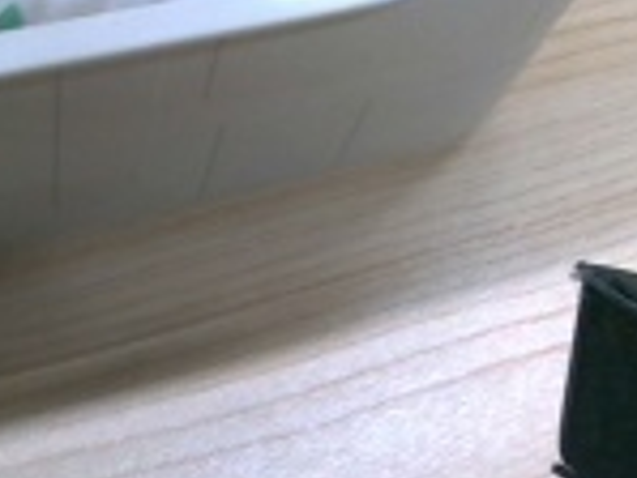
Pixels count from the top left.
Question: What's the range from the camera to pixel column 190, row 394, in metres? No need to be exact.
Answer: about 0.14 m

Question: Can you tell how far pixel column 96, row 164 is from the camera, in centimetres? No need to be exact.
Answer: about 13 cm

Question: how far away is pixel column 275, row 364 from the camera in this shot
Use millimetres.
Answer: about 148 mm

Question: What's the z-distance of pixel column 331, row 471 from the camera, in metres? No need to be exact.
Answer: about 0.14 m

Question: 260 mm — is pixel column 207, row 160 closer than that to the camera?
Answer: yes

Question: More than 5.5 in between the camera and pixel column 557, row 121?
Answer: yes

